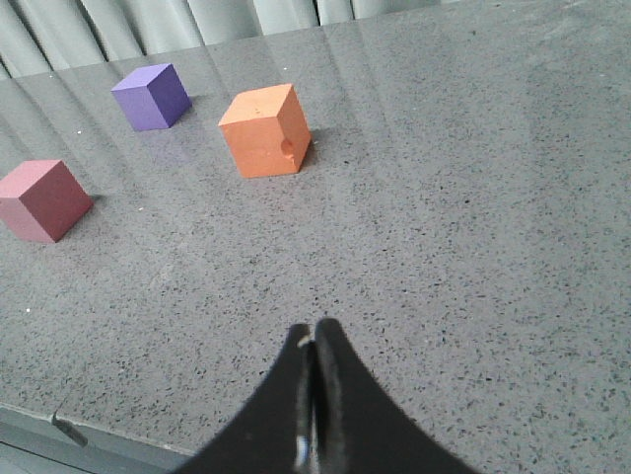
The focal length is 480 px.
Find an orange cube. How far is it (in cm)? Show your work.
Location: (266, 130)
Edges: (250, 90), (281, 175)
Apparent size = sqrt((281 - 250)**2 + (175 - 90)**2) = 90 px
True size ~ 8.8 cm
Distance from the camera = focal length * true size / apparent size = 480 * 8.8 / 90 = 46.9 cm
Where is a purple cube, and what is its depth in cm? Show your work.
Location: (153, 96)
Edges: (136, 68), (170, 126)
Apparent size = sqrt((170 - 136)**2 + (126 - 68)**2) = 67 px
True size ~ 8.9 cm
Distance from the camera = focal length * true size / apparent size = 480 * 8.9 / 67 = 63.8 cm
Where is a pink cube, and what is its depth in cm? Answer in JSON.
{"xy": [42, 199], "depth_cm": 47.0}
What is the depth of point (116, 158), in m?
0.593
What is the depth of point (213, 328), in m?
0.339
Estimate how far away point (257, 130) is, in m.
0.435
